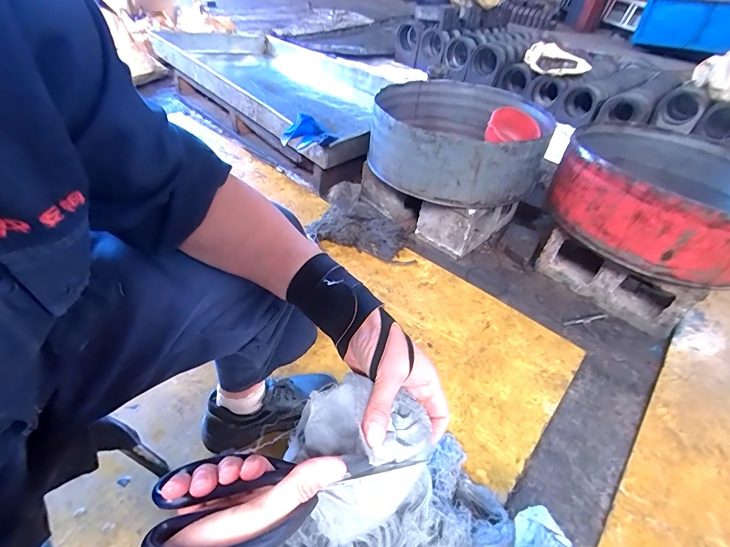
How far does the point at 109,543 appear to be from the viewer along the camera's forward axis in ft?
1.90

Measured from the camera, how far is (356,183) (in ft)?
4.54

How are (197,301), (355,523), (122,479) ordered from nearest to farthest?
(355,523), (197,301), (122,479)

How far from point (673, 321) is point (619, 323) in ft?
0.38

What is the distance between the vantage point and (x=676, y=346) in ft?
3.18

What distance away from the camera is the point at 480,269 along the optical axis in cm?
115.9

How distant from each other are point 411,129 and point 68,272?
0.91 meters

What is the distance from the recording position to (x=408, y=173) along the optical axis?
1077 mm

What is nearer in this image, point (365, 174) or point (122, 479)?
point (122, 479)

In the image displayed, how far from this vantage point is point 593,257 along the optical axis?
1085 mm

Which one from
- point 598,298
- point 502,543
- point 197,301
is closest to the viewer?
point 197,301

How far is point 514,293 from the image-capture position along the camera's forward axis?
1.09 meters

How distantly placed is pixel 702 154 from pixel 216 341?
1436mm

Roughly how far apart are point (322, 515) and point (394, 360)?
176 mm

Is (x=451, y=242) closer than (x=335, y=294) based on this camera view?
No

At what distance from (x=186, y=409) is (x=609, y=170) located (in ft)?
3.57

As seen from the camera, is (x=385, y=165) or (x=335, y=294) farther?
(x=385, y=165)

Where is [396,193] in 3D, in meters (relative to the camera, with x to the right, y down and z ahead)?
(0.104, -0.264, 1.230)

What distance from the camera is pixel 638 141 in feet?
3.95

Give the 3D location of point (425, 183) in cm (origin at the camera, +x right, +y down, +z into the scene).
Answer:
(17.4, -25.9, 107.6)

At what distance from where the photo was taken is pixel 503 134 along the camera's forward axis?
4.252ft

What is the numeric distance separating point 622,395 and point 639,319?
0.27 m

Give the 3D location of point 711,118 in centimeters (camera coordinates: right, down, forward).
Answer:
(187.9, -84.0, 203.0)
